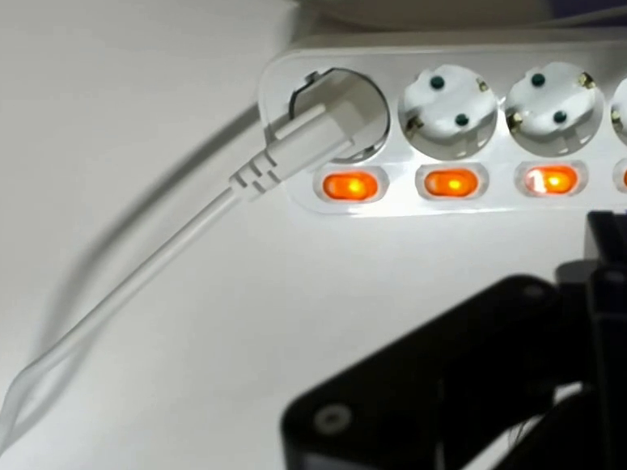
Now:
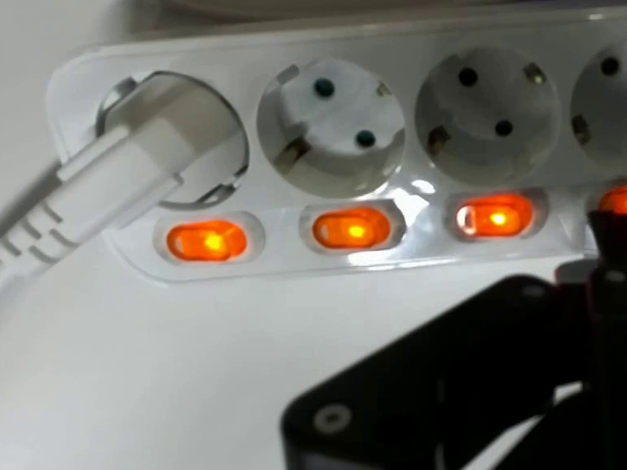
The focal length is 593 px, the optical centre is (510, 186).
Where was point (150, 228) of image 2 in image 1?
[313, 174]
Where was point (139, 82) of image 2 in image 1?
[321, 74]
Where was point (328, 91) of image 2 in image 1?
[439, 85]
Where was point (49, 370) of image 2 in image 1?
[200, 279]
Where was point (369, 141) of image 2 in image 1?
[464, 122]
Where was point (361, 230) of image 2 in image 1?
[458, 184]
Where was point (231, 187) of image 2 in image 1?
[372, 149]
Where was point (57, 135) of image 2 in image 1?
[262, 107]
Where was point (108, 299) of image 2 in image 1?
[251, 228]
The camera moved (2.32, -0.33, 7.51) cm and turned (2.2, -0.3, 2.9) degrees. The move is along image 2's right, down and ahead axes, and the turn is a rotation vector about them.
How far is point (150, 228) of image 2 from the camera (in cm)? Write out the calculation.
Match in image 1: (313, 174)
Lens distortion: small
Without the rotation = (313, 174) rotated by (-2.2, 0.3, -2.9) degrees = (317, 207)
Shift in x = 317 - 150 = 167 px
Pixels from centre = 317 - 510 = -193 px
Depth = (focal length * move right - pixels from centre * move ahead) / shift = (593 * 2.32 - (-193) * 7.51) / 167 = (1375.76 - (-1449.43)) / 167 = 2825.19 / 167 = 16.9 cm
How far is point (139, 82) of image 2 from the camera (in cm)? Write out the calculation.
Match in image 1: (321, 74)
Lens distortion: small
Without the rotation = (321, 74) rotated by (-2.2, 0.3, -2.9) degrees = (321, 107)
Shift in x = 321 - 139 = 182 px
Pixels from centre = 321 - 510 = -189 px
Depth = (focal length * move right - pixels from centre * move ahead) / shift = (593 * 2.32 - (-189) * 7.51) / 182 = (1375.76 - (-1419.39)) / 182 = 2795.15 / 182 = 15.4 cm
